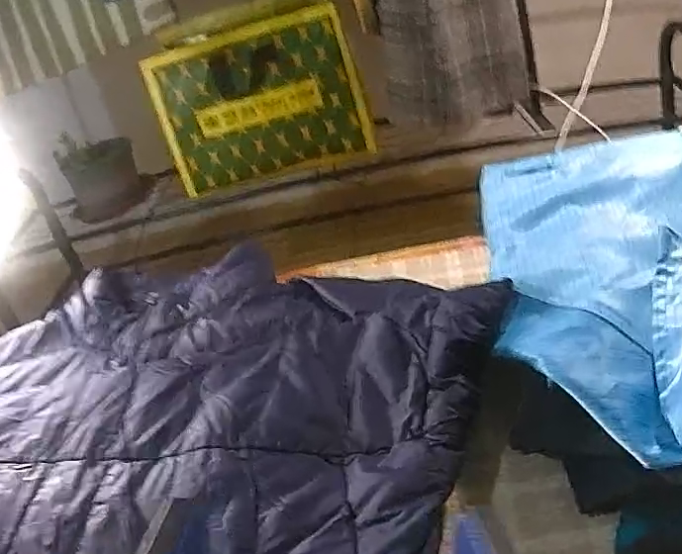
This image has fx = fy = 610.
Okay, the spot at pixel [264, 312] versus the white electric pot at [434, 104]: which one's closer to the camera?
White electric pot not visible
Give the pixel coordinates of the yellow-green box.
[257, 101]
